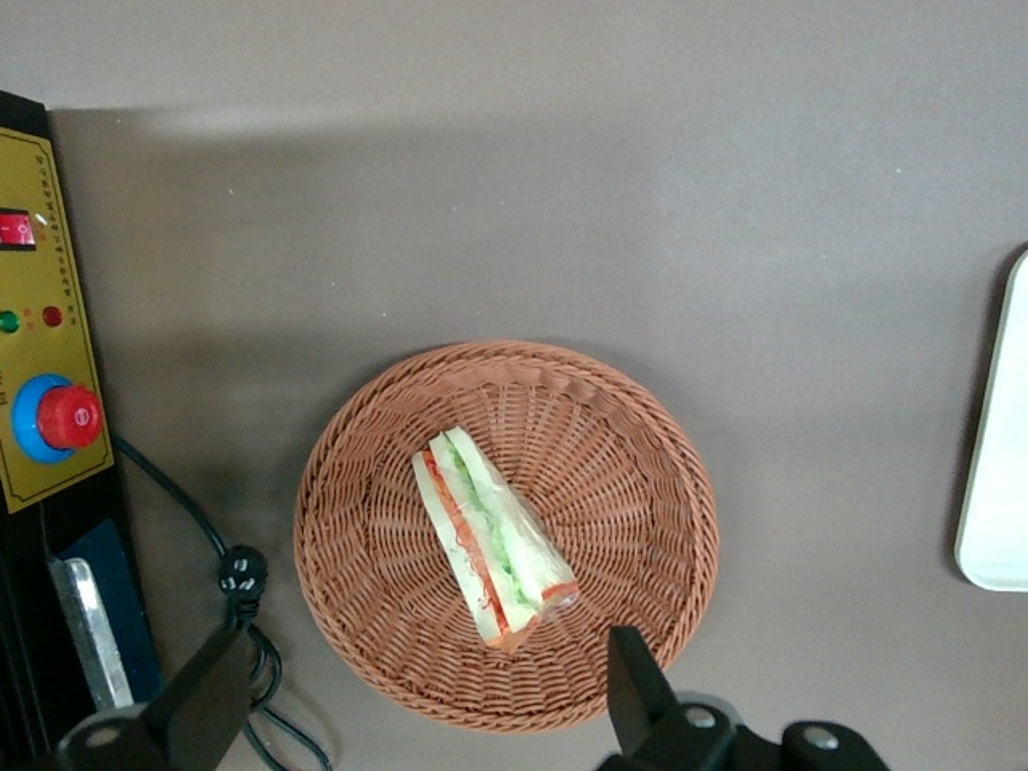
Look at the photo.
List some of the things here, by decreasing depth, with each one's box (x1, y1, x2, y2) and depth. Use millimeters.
- round brown wicker basket: [294, 341, 718, 732]; 458 mm
- yellow black control box: [0, 127, 112, 512]; 385 mm
- wrapped sandwich: [413, 427, 578, 652]; 371 mm

